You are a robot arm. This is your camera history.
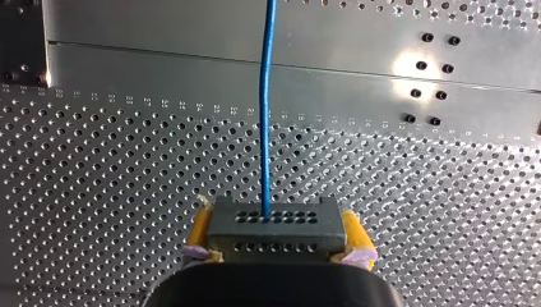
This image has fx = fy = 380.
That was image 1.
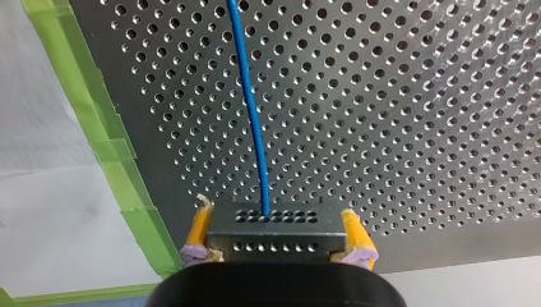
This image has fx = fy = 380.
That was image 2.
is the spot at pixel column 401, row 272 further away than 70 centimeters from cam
Nope
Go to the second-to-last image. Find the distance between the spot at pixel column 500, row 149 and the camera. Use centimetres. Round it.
46 centimeters
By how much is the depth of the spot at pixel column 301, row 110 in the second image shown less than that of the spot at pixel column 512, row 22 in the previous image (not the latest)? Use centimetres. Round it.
6 centimeters
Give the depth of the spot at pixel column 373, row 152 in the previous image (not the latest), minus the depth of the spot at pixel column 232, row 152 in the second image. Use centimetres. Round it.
7 centimeters
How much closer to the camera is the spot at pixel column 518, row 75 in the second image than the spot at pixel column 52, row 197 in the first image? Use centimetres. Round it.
15 centimeters
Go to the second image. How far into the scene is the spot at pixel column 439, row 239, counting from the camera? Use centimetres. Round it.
44 centimeters
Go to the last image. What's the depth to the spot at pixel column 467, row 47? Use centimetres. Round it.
32 centimeters
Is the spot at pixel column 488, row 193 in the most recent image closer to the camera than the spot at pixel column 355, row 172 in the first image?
Yep
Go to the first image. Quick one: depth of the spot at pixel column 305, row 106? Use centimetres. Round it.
45 centimeters
